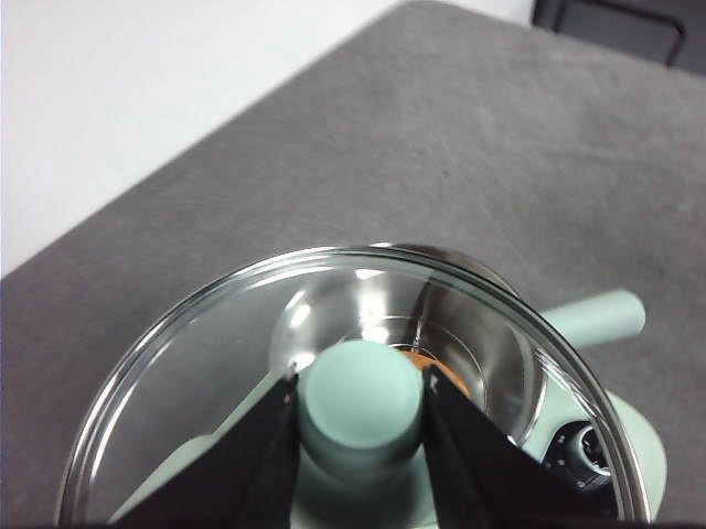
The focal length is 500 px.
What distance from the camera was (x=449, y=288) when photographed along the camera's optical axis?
0.177m

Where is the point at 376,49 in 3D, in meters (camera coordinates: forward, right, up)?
(0.762, 0.023, 0.328)

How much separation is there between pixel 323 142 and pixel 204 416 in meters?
0.513

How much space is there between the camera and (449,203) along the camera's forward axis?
0.557 metres

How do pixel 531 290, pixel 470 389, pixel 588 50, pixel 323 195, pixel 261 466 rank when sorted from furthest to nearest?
pixel 588 50
pixel 323 195
pixel 531 290
pixel 470 389
pixel 261 466

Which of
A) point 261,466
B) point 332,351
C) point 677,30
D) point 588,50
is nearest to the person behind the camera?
point 261,466

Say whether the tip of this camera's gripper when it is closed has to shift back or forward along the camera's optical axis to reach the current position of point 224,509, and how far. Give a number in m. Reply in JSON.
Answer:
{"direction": "back", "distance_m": 0.051}

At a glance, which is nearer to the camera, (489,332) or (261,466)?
(261,466)

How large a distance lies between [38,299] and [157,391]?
1.368 feet

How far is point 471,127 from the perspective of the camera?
639 mm

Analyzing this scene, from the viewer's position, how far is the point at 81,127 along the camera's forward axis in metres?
0.500

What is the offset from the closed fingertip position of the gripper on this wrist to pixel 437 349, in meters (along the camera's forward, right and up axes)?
(0.047, 0.025, 0.001)

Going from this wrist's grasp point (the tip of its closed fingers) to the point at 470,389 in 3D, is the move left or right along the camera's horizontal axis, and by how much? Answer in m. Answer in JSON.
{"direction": "right", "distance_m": 0.034}

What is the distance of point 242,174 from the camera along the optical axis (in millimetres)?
592

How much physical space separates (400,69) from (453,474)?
71.1cm

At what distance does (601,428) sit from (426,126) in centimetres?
54.5

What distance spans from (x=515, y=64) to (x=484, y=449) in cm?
74.6

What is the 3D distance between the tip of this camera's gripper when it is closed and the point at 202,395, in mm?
61

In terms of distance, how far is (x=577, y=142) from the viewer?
2.014ft

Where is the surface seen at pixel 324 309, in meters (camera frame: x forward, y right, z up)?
(0.180, -0.013, -0.016)

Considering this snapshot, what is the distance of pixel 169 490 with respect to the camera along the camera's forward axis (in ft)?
0.244

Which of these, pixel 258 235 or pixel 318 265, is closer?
pixel 318 265

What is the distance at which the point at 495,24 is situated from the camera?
0.799 m

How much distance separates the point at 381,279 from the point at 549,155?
1.613 feet

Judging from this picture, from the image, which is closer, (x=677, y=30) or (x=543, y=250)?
(x=543, y=250)

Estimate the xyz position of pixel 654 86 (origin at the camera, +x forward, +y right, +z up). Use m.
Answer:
(0.683, 0.398, 0.243)

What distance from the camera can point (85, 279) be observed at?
0.499m
